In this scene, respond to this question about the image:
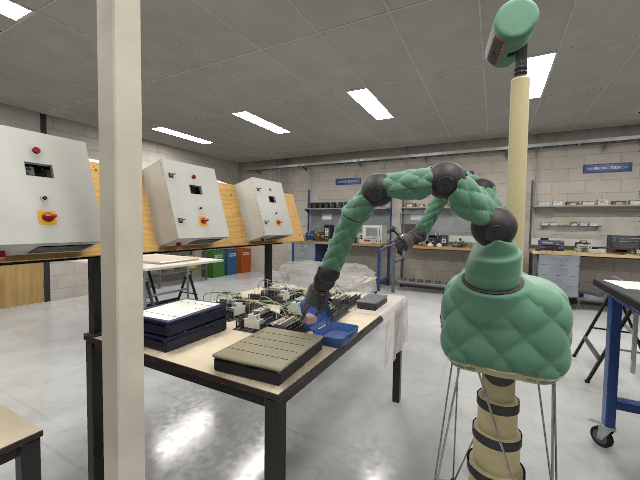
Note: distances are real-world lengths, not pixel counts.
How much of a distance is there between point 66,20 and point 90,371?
110.01 inches

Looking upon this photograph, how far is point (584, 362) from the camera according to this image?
304.7 cm

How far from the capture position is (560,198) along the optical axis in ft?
17.960

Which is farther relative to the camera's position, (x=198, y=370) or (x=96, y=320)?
(x=96, y=320)

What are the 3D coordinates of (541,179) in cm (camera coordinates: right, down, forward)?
(375.2, -102.5, 558.7)

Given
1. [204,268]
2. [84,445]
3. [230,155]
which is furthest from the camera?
[230,155]

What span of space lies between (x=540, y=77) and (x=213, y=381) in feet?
13.765

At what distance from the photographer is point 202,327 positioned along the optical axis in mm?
1394

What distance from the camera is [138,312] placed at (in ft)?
3.569

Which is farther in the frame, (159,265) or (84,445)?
(159,265)

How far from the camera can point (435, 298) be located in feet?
18.563

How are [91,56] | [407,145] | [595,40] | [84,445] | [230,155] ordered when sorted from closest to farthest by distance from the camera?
1. [84,445]
2. [595,40]
3. [91,56]
4. [407,145]
5. [230,155]

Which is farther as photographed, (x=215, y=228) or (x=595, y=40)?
(x=595, y=40)

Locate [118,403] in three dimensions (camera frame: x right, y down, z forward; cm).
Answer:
(-63.7, 51.7, 104.3)

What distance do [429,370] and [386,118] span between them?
3.567 metres

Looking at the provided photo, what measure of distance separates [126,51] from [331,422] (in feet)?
6.973

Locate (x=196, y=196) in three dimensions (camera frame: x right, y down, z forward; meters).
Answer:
(-0.616, -0.217, 1.646)

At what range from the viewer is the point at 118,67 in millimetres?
1003

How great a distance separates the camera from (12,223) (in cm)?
98.8

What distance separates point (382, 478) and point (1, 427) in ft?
5.086

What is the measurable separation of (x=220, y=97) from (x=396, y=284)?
4735 millimetres

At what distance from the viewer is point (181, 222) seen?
4.998 feet

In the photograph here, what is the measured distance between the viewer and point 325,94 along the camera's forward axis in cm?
403.0
